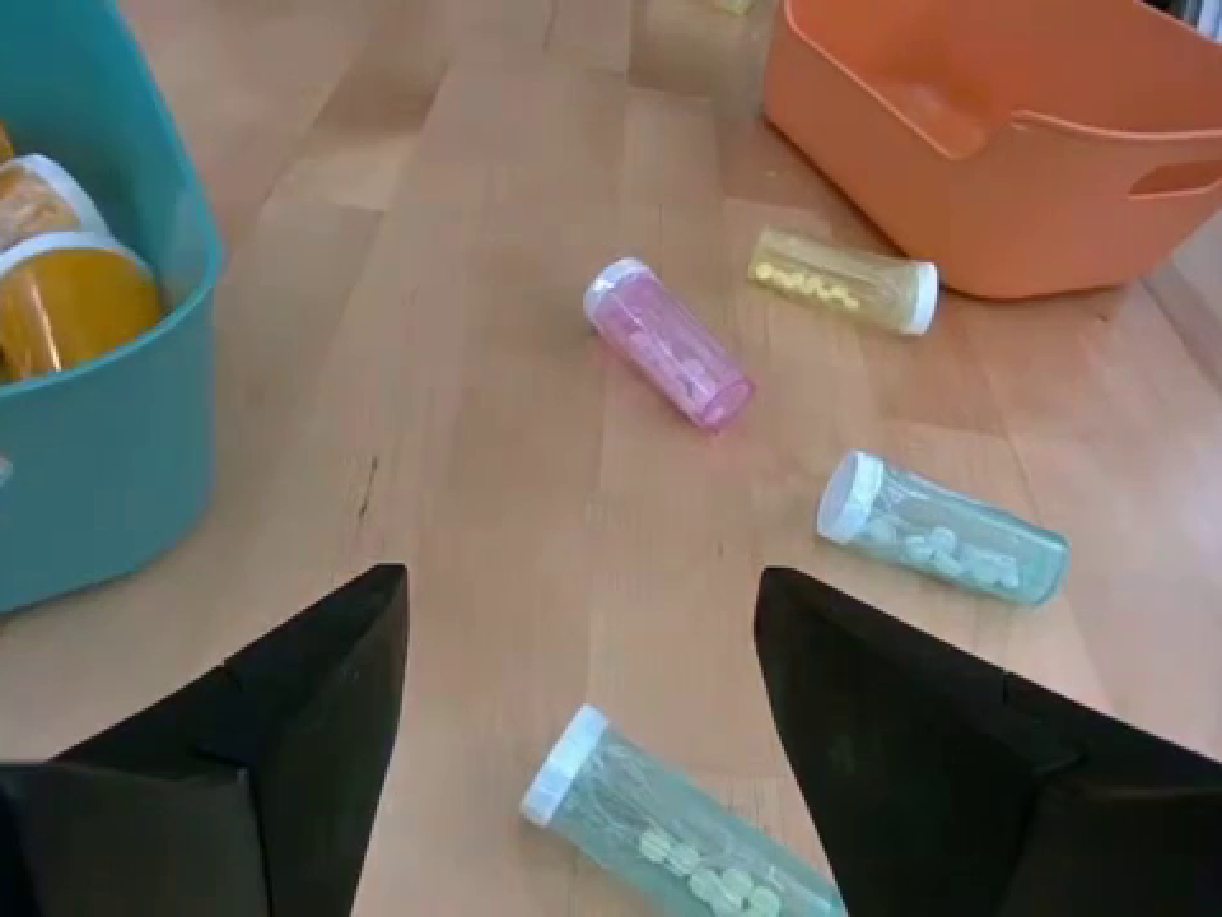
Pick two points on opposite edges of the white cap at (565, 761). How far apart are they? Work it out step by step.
True size ≈ 2.7 cm
Endpoints: (529, 820), (596, 712)
Apparent size = √((596 − 529)² + (820 − 712)²) = 127 px
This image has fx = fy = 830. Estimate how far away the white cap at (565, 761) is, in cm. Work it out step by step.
Depth = focal length × true size / apparent size = 830 × 2.7 / 127 = 17.6 cm
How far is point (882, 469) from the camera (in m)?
0.240
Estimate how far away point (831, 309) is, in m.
0.334
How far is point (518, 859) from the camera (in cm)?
18.3
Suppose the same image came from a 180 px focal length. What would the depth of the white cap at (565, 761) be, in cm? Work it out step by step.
Depth = focal length × true size / apparent size = 180 × 2.7 / 127 = 3.8 cm
